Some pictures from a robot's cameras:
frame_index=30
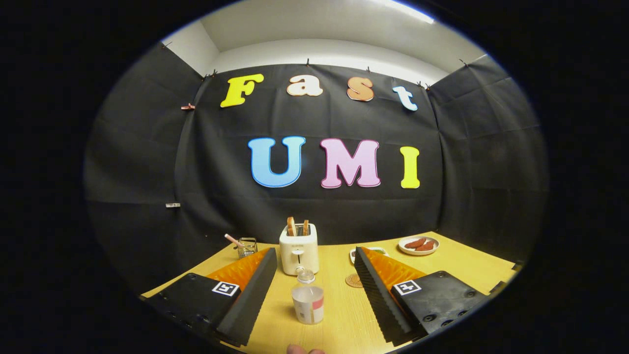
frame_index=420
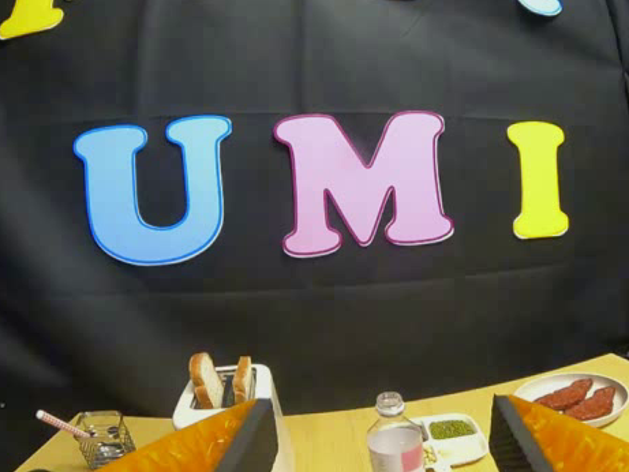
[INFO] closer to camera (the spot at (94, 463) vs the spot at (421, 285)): the spot at (94, 463)
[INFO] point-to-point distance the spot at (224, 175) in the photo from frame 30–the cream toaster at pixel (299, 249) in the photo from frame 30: 614 millimetres
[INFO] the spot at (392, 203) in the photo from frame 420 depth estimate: 877 millimetres
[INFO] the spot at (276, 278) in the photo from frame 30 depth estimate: 414 millimetres
